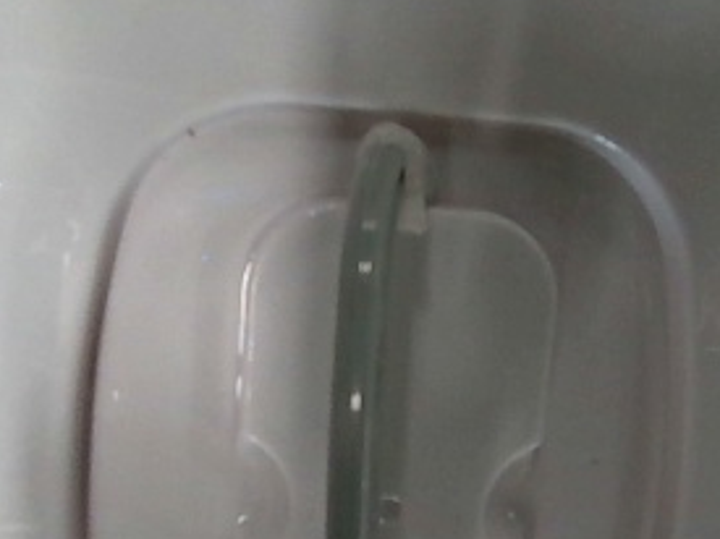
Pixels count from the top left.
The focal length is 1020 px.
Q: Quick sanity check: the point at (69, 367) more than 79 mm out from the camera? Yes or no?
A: Yes
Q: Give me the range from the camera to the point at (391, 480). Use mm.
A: About 189 mm from the camera.
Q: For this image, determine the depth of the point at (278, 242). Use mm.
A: 185 mm.
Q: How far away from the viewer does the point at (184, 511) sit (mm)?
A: Depth: 190 mm.
